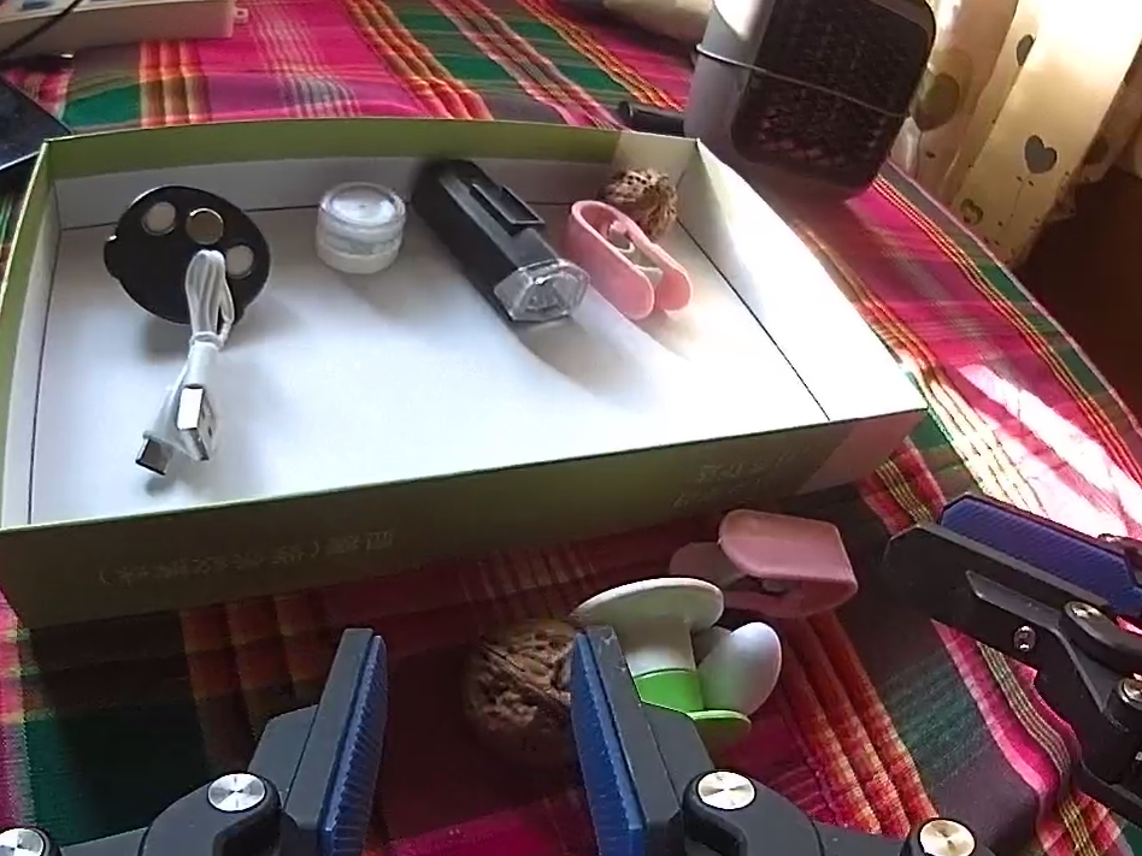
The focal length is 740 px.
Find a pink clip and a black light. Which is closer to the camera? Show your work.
Pink clip: at (629, 258), depth ≈ 24.1 cm
Black light: at (502, 240), depth ≈ 21.8 cm
Comparison: 21.8 < 24.1
Closer: black light
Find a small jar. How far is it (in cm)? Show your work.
Pixel: (360, 224)
Opposite edges: (315, 223), (402, 235)
Size in the image = √((402 − 315)² + (235 − 223)²) = 88 px
Physical size ≈ 2.7 cm
Distance from the camera = focal length × physical size ÷ size in the image = 740 × 2.7 ÷ 88 = 22.7 cm
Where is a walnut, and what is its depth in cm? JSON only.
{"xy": [643, 200], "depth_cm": 24.5}
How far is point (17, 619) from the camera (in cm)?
13.4
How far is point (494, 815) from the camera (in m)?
0.135
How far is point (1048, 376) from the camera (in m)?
0.306
